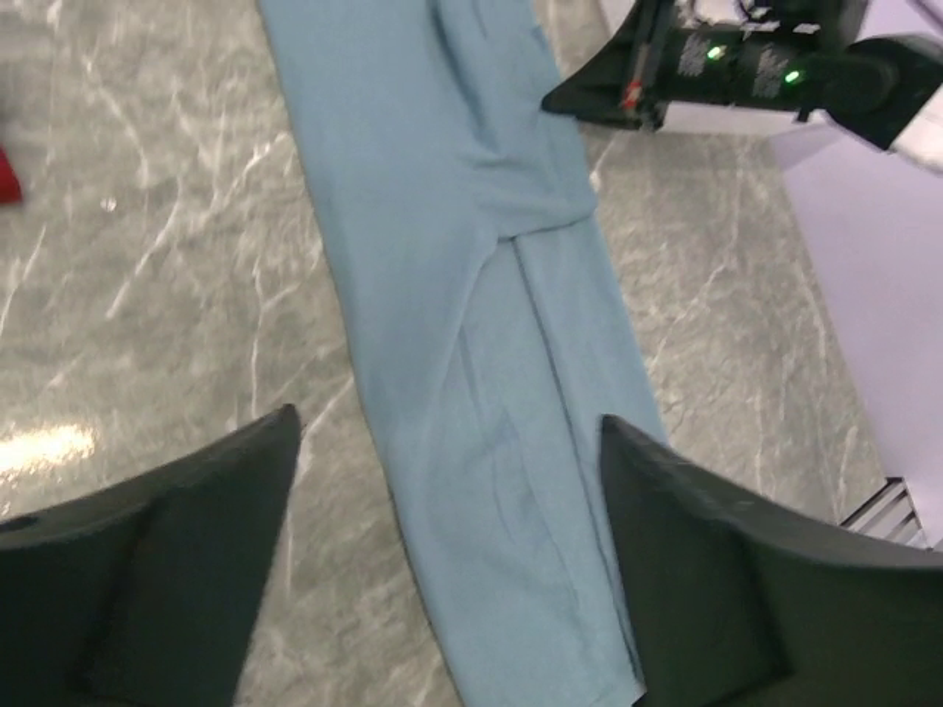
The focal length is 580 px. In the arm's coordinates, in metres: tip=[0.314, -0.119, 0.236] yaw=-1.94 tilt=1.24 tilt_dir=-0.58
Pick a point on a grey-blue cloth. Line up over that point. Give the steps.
Grey-blue cloth: pixel (489, 332)
Going straight down, the gripper lands at: (254, 482)
Gap right in the image ≈ 0.159 m
Gap up in the image ≈ 0.123 m
Image right, in the arm's axes = (cos(yaw), sin(yaw)) = (cos(-1.94), sin(-1.94)) = (-0.361, -0.933)
Image up, in the arm's axes = (-sin(yaw), cos(yaw)) = (0.933, -0.361)
Move = gap right × image right + gap up × image up = 0.159 × (-0.361, -0.933) + 0.123 × (0.933, -0.361) = (0.057, -0.193) m
New position = tip + move = (0.314, -0.119) + (0.057, -0.193) = (0.371, -0.312) m
Length of the move = √(0.057² + (-0.193)²) = 0.201 m
Lined up before the move (within 0.02 m)? 0.201 ≥ 0.02, so no
